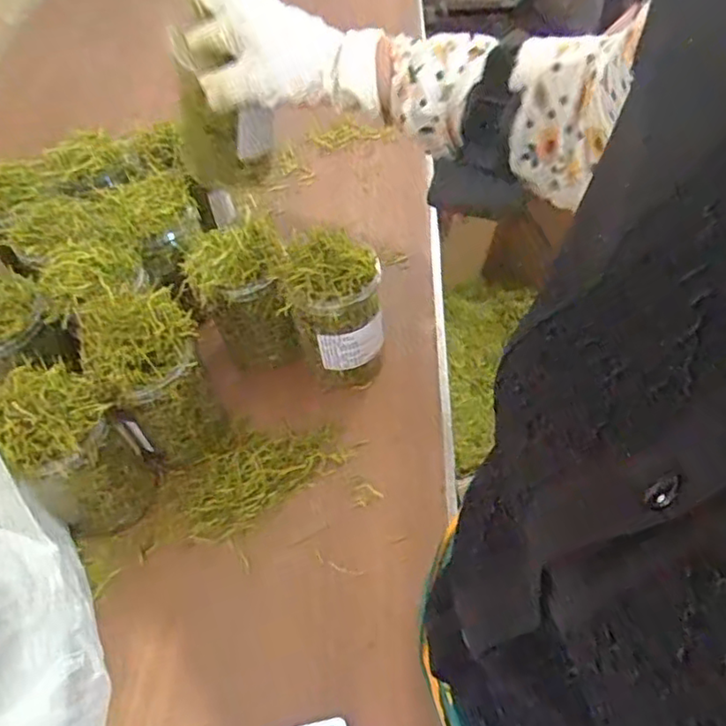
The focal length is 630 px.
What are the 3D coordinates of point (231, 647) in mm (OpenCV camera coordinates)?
(-101, 220, 475)

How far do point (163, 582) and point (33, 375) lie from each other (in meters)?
0.195

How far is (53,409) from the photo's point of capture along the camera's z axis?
46.0 centimetres

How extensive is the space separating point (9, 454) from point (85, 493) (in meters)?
0.069

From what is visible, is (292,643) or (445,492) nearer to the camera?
(292,643)

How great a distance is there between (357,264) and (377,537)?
0.231m

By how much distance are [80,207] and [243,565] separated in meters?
0.377

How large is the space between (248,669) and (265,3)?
51.2cm

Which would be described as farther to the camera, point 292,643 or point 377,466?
point 377,466

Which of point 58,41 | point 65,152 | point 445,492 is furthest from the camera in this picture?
point 58,41

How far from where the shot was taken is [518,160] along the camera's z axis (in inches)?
17.49

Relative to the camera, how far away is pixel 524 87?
42.1 cm

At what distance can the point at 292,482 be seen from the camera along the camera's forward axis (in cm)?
55.5

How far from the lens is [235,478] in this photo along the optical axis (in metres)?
0.547

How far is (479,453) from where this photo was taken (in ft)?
3.588

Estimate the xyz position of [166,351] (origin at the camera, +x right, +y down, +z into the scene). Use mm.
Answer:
(-154, -8, 500)

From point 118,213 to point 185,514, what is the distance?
286mm

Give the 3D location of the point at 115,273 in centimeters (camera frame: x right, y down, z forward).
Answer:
(-21.5, -7.7, 55.9)

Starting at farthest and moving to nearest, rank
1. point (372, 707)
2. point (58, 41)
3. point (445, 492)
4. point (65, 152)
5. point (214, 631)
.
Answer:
point (58, 41) → point (65, 152) → point (445, 492) → point (214, 631) → point (372, 707)

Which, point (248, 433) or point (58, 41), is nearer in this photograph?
point (248, 433)

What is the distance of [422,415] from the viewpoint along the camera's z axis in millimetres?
599

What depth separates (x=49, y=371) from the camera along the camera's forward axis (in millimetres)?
479

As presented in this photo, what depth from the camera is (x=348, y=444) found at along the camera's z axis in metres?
0.580
